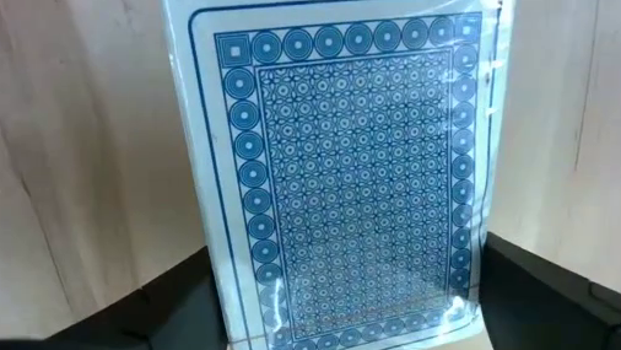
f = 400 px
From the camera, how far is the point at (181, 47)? around 2.7 inches
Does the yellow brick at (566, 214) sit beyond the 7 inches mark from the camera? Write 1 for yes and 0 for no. not visible
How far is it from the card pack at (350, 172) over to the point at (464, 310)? around 1.9 inches
